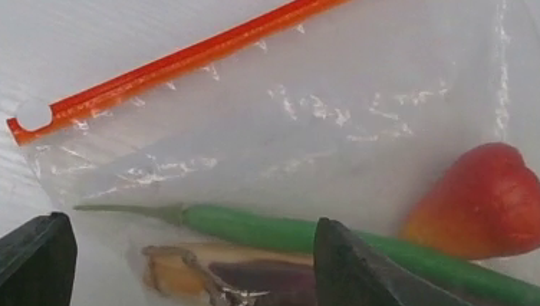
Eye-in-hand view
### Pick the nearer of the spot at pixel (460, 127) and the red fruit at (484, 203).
red fruit at (484, 203)

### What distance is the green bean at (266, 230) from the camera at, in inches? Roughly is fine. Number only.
12

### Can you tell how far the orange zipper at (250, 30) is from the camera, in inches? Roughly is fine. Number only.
13

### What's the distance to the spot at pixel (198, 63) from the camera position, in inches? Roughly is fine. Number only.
13

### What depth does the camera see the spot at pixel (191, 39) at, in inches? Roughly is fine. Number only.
13

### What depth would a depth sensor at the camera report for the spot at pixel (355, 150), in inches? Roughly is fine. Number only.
14

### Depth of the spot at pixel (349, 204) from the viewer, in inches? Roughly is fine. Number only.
14

